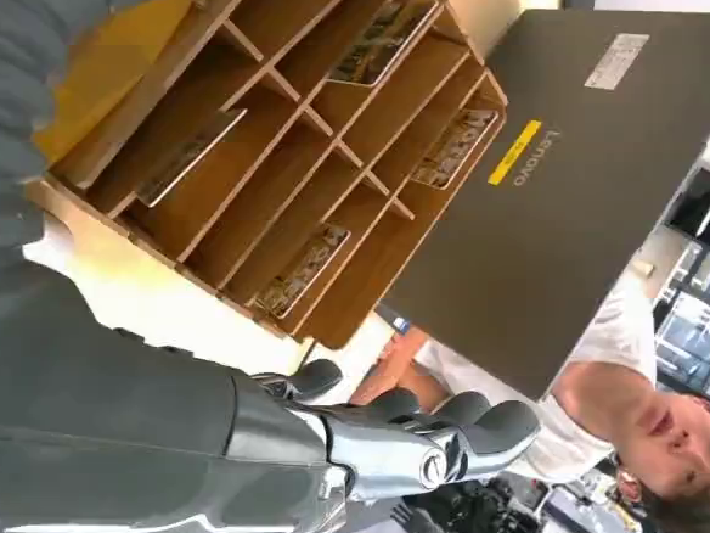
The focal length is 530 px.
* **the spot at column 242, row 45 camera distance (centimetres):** 24.0
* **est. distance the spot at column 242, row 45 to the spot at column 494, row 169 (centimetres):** 28.3
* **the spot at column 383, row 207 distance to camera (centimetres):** 30.4
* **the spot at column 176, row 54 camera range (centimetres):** 22.9
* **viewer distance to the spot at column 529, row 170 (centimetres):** 43.8
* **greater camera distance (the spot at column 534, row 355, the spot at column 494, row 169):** spot at column 494, row 169
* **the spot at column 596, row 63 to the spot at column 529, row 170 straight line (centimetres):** 12.3
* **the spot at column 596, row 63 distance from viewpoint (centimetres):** 45.4
